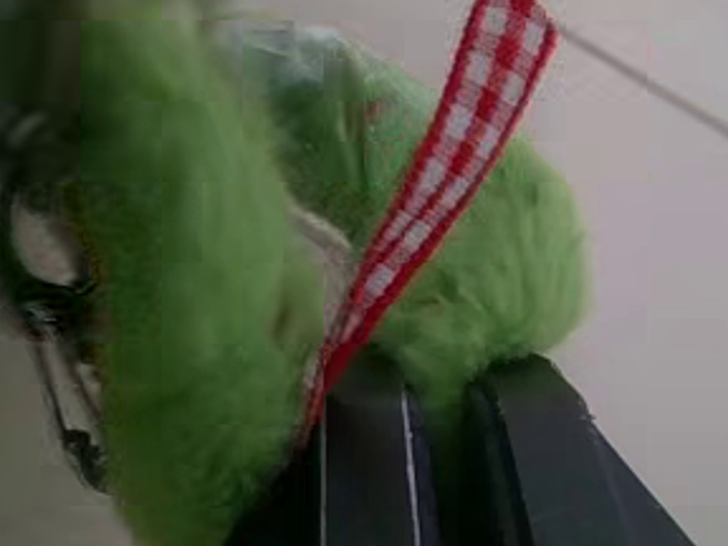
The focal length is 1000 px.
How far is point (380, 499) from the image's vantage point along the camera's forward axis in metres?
0.07

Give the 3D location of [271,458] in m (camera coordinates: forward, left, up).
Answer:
(0.071, 0.007, -0.013)

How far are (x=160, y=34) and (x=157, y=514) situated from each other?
36 millimetres

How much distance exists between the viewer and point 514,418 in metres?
0.07

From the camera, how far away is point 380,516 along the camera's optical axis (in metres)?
0.07

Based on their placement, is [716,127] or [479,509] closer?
[479,509]

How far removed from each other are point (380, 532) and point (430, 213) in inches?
1.07

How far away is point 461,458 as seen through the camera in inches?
3.00

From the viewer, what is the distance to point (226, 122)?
0.249 ft

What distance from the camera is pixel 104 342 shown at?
7.3 centimetres

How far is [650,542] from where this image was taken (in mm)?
67

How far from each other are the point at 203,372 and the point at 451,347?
0.067ft

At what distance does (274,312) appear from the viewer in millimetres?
75

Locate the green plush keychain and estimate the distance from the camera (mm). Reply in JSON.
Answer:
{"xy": [200, 307], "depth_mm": 73}

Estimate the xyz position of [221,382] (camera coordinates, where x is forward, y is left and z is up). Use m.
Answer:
(0.072, 0.010, -0.008)

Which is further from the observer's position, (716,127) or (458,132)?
(716,127)
